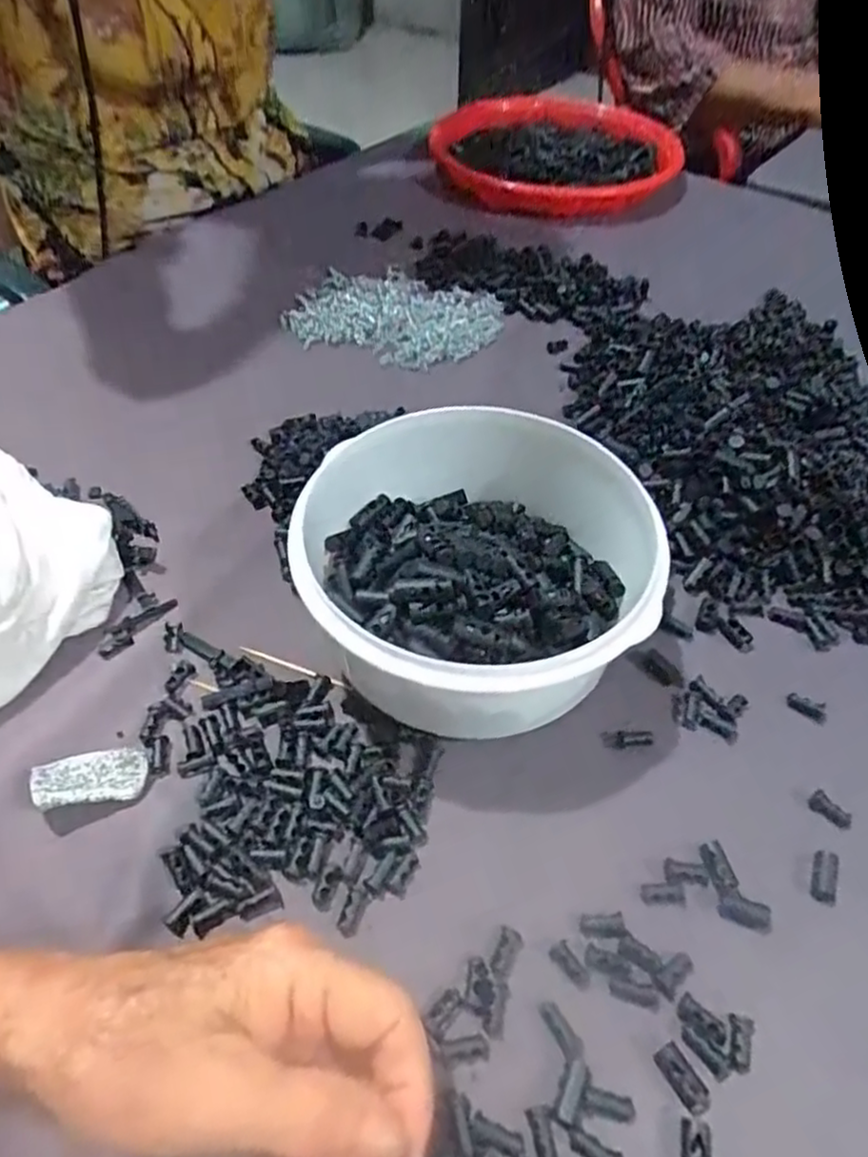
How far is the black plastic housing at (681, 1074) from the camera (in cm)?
24.3
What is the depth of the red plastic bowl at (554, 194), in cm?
68.9
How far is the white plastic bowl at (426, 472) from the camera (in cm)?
33.8
